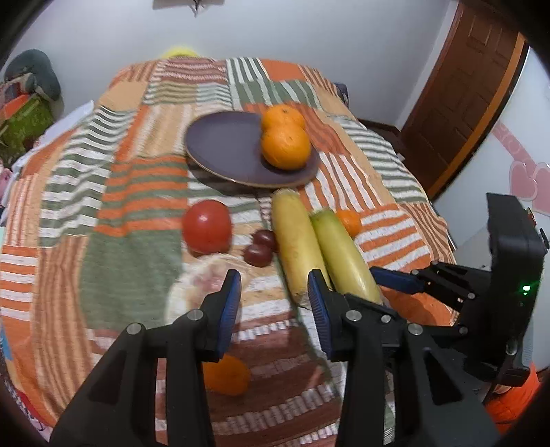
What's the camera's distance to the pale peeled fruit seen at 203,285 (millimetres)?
around 151 mm
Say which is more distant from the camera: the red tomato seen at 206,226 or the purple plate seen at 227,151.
the purple plate
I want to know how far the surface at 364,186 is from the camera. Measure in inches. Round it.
around 12 in
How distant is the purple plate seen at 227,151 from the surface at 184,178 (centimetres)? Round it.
around 7 cm
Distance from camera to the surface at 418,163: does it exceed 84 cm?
yes
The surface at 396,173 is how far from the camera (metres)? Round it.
around 0.35 m
